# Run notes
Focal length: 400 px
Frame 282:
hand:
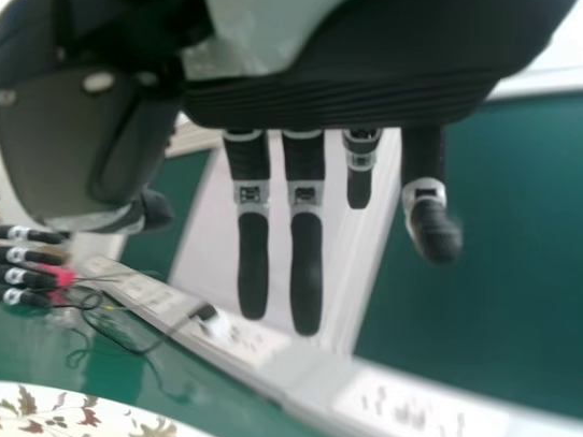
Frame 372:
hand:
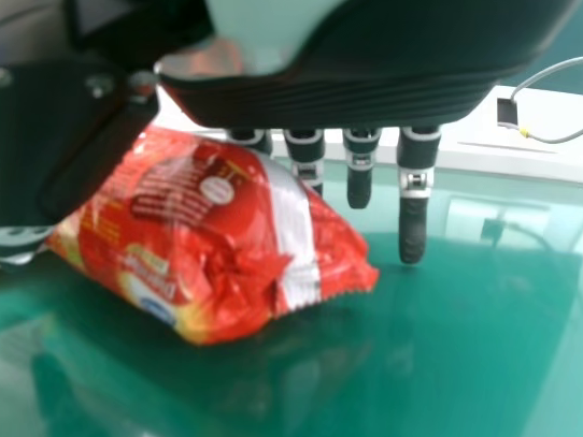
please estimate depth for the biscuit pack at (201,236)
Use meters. 0.090 m.
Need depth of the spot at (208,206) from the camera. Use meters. 0.092 m.
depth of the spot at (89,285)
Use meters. 0.143 m.
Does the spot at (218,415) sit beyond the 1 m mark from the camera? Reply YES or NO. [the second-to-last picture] NO.
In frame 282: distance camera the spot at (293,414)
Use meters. 0.517 m.
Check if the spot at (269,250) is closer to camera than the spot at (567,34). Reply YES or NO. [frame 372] YES.
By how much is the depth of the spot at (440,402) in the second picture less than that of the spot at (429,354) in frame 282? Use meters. 0.430 m.
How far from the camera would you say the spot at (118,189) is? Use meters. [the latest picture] 0.102 m.
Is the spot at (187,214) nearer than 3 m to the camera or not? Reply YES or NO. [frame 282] YES.
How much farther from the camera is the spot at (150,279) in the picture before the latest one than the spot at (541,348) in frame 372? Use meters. 0.999 m.
